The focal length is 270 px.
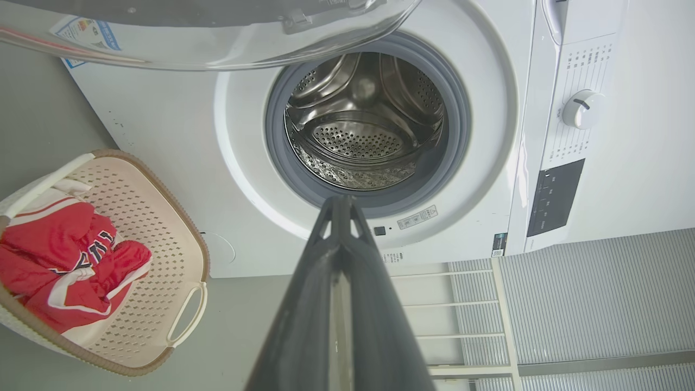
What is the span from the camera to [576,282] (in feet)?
5.671

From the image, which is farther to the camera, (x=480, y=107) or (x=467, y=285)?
(x=467, y=285)

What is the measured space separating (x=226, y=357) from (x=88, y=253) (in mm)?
538

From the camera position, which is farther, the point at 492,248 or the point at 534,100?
the point at 492,248

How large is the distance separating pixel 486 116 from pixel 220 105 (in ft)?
1.415

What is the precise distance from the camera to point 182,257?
523 mm

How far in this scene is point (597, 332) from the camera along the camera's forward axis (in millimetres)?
1631

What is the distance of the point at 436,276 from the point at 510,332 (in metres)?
0.582

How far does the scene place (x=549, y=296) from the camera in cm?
179.7

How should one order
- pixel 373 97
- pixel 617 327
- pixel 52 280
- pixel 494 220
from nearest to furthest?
1. pixel 52 280
2. pixel 494 220
3. pixel 373 97
4. pixel 617 327

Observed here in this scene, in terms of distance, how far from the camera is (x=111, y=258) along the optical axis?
1.378ft

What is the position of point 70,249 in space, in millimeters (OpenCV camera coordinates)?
(-376, 85, 349)

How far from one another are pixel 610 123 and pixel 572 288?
1.895m

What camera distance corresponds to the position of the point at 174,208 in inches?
18.69

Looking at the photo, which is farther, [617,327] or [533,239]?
[617,327]

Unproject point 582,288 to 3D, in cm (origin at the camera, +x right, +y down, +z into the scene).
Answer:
(158.4, 67.8, 172.2)

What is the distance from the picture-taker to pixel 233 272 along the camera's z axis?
68.0 cm

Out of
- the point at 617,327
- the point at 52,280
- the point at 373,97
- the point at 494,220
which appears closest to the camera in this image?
the point at 52,280

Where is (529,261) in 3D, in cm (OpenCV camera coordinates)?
(127.4, 51.3, 182.1)

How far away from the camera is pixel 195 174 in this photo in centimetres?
51.5

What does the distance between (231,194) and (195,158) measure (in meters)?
0.093

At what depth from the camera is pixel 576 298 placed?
1734mm

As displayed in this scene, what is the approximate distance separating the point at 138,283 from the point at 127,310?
52 mm
